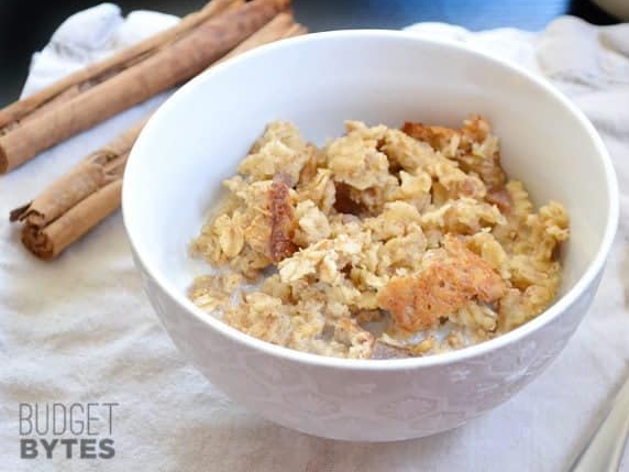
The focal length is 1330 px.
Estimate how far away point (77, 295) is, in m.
0.430
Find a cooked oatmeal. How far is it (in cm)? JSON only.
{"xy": [377, 242], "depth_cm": 38.7}
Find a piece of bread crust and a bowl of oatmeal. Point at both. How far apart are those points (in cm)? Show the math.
Piece of bread crust: at (441, 288), depth ≈ 36.7 cm
Bowl of oatmeal: at (370, 229), depth ≈ 39.1 cm
Difference in the image plane ≈ 2.5 cm
Depth difference = 39.1 − 36.7 = 2.4 cm
Straight-line distance = √(difference in the image plane² + depth difference²) = √(2.5² + 2.4²) = 3.5 cm
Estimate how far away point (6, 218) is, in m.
0.451
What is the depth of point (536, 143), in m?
0.414
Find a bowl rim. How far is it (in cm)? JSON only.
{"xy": [373, 363], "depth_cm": 32.9}
